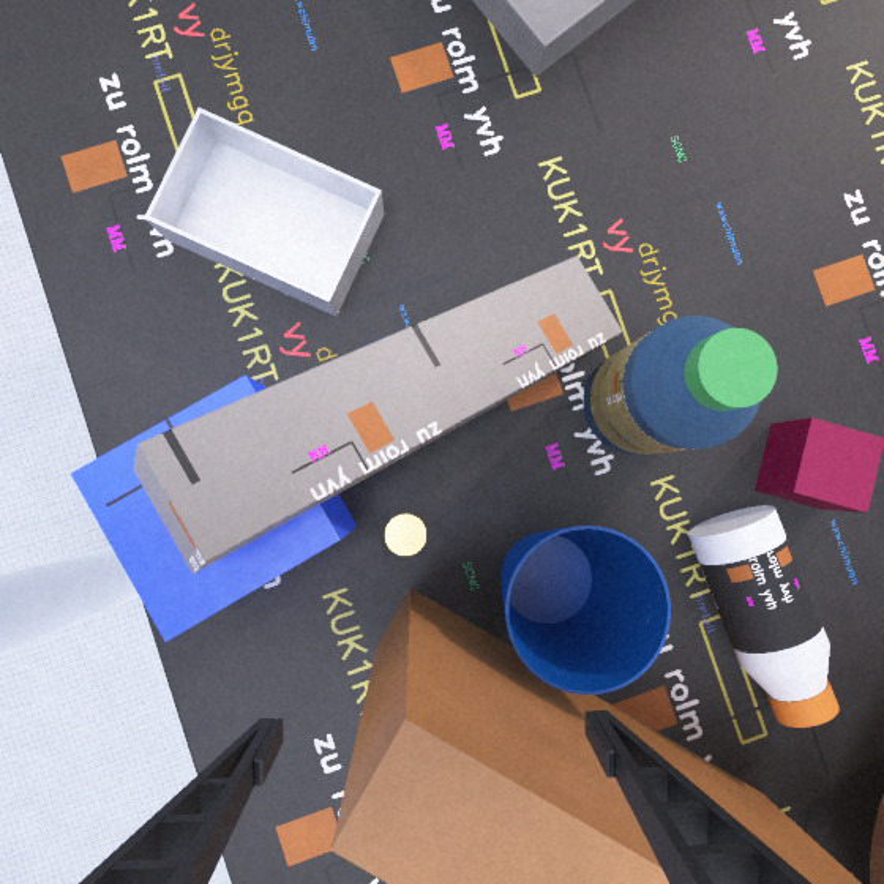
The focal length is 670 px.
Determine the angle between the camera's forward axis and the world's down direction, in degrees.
4
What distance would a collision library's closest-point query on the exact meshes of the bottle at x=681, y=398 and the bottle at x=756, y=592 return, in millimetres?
45
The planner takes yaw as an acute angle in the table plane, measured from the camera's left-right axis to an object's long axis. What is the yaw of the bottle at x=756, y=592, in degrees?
69
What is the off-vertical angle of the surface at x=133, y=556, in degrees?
90
